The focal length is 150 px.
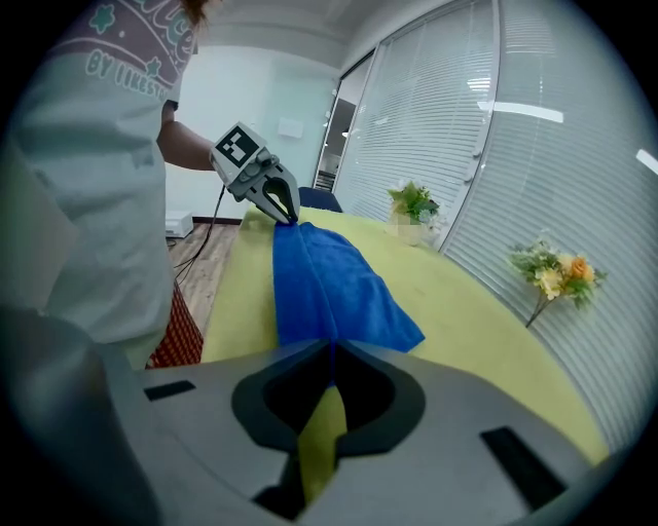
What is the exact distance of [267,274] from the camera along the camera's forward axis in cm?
18.0

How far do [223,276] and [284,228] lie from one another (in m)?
0.150

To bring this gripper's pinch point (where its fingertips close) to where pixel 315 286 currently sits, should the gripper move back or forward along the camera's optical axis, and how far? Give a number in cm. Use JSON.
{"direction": "forward", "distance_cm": 5.2}

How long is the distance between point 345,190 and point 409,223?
86.4 cm

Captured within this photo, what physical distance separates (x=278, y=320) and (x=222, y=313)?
0.052 meters

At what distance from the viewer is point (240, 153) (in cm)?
19.4

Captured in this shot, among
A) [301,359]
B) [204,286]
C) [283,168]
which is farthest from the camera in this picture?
[204,286]

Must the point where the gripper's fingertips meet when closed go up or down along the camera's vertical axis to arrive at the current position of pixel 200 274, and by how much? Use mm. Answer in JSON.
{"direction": "down", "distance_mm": 58}

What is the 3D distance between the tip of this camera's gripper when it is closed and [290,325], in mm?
39

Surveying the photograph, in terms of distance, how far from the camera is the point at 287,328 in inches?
5.06

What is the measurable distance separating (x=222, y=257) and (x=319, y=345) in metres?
1.674

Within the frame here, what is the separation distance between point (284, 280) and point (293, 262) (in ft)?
0.117

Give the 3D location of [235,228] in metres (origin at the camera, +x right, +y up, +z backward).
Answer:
(-1.345, 0.470, -1.947)

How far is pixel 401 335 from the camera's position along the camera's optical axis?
0.141 metres

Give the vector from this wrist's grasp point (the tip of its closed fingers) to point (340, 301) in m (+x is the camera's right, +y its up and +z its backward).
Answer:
(0.016, 0.012, -0.050)

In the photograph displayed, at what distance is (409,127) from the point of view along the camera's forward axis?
0.586 metres

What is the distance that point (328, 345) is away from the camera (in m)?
0.102

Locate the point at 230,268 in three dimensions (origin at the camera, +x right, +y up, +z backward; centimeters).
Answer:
(-12.4, -0.8, -17.1)

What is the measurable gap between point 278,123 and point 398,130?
5.421 feet

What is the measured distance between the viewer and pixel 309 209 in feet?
1.679

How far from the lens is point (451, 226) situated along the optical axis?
45.5 cm

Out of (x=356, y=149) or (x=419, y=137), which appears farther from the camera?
(x=356, y=149)

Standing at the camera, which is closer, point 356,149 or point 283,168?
point 283,168

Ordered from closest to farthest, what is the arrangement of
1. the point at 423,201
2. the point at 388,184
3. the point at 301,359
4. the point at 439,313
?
the point at 301,359 < the point at 439,313 < the point at 423,201 < the point at 388,184

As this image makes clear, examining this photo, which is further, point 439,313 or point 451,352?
point 439,313

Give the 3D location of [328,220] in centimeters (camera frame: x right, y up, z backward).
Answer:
(-0.9, 12.2, -44.5)

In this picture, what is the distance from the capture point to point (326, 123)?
1.632m
